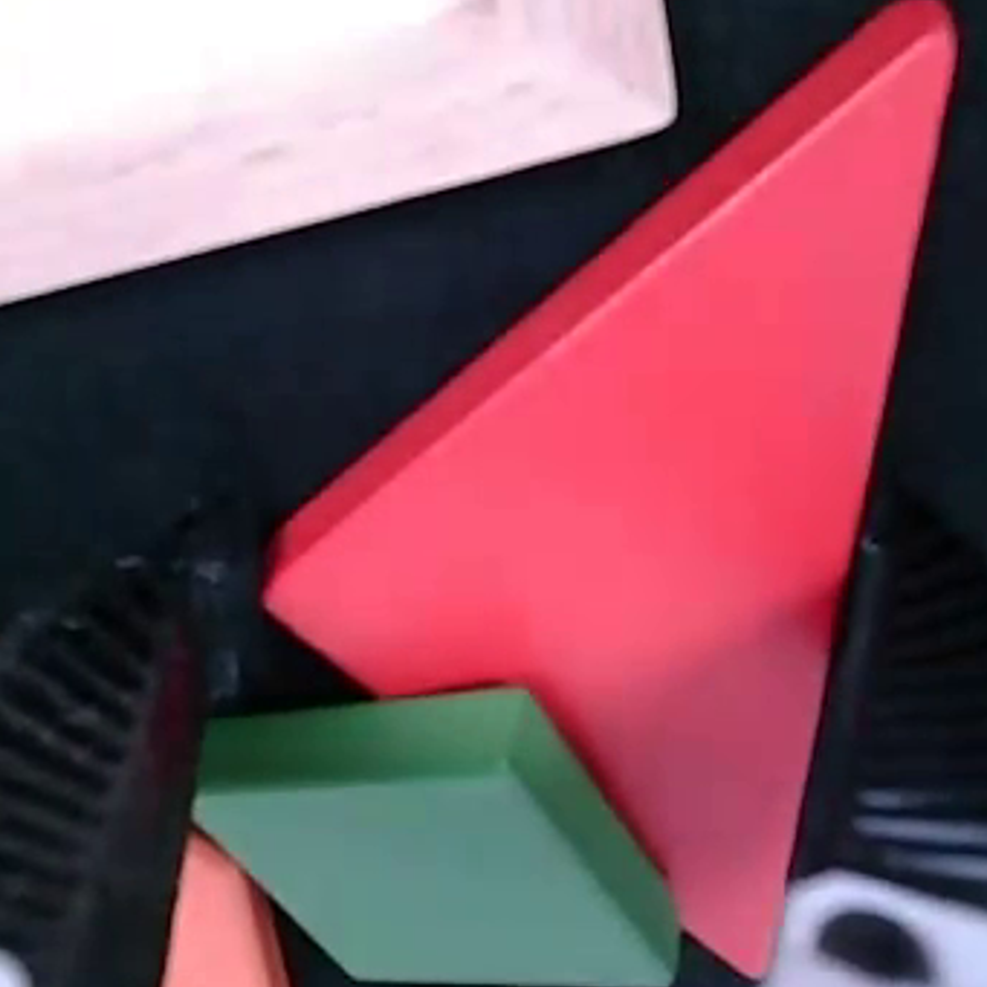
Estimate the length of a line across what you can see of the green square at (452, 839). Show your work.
True size: about 3.9 cm
Edge pixels: (215, 839), (635, 839)
Size in the image = 635 - 215 = 420 px
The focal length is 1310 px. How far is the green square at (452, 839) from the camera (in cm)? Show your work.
Depth = focal length * true size / size in the image = 1310 * 3.9 / 420 = 12.2 cm
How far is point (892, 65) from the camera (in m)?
0.094
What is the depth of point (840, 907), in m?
0.078
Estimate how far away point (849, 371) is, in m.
0.105
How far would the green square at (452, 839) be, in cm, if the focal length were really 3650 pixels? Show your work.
Depth = focal length * true size / size in the image = 3650 * 3.9 / 420 = 33.9 cm
